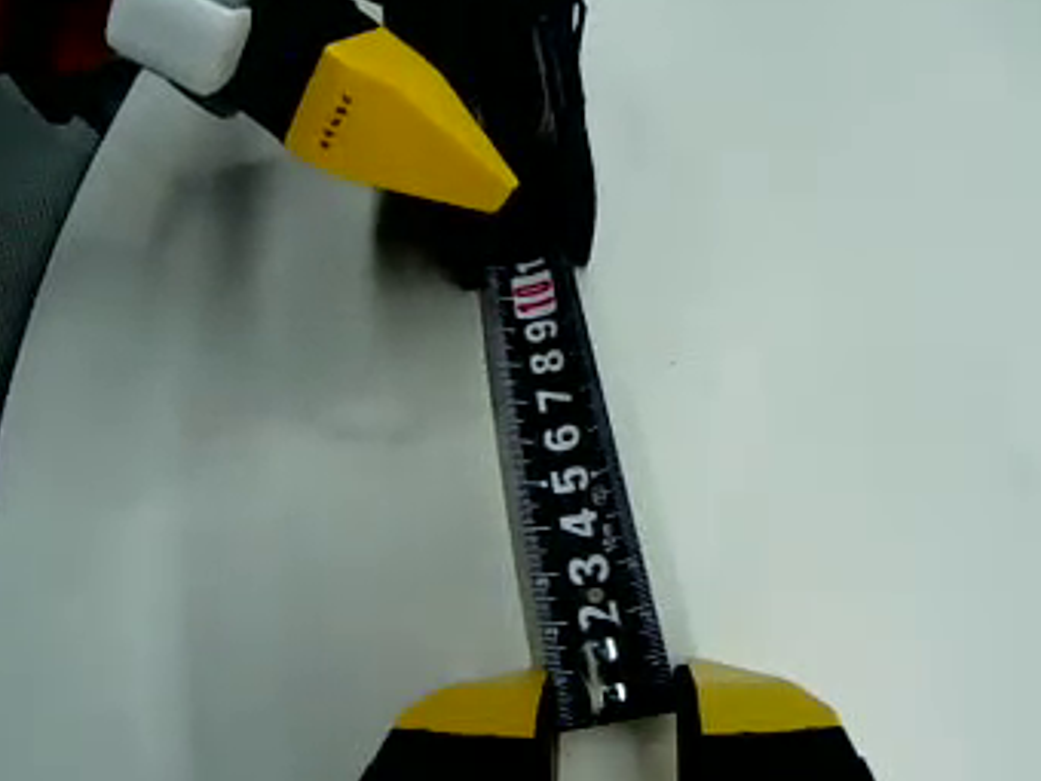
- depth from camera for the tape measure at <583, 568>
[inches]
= 4.8
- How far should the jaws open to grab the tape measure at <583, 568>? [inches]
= 0.9
